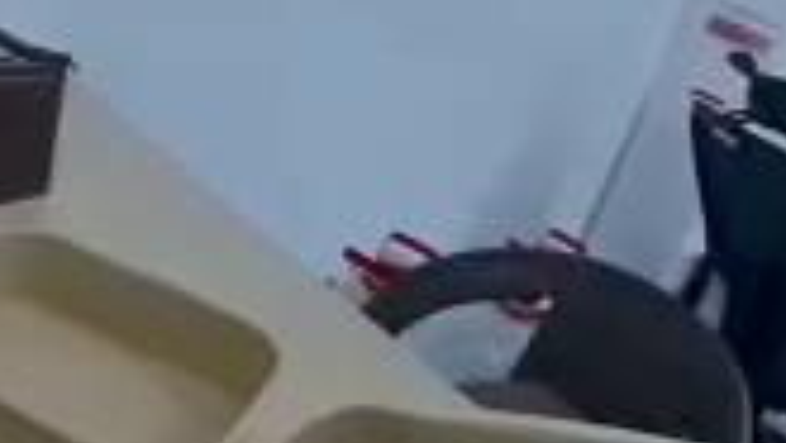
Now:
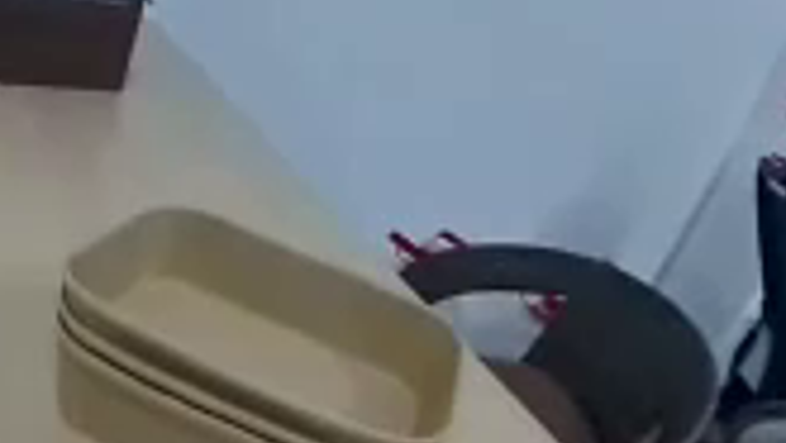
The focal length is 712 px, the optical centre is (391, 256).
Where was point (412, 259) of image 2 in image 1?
[375, 278]
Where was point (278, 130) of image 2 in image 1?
[202, 154]
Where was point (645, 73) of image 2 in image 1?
[571, 25]
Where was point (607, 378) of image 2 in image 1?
[614, 385]
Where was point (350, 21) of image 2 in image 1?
[271, 15]
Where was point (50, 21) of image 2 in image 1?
out of view
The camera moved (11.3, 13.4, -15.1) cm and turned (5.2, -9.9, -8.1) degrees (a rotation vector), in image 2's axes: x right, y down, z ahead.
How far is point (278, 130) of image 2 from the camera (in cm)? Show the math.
Same point in image 1: (202, 154)
Lens distortion: small
Corrected for the turn = (202, 154) rotated by (-5.2, 9.9, 8.1) degrees = (341, 205)
Parallax in y = 205 − 130 = 75 px
Pixels from centre = 205 − 256 = -51 px
Depth = (focal length × move down − pixels from centre × move ahead) / parallax = (712 × 13.4 − (-51) × (-15.1)) / 75 = (9540.8 − 770.1) / 75 = 8770.7 / 75 = 116.9 cm
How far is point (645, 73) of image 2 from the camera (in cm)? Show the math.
Same point in image 1: (571, 25)
Lens distortion: too large to triangulate
Depth ≈ 158.5 cm
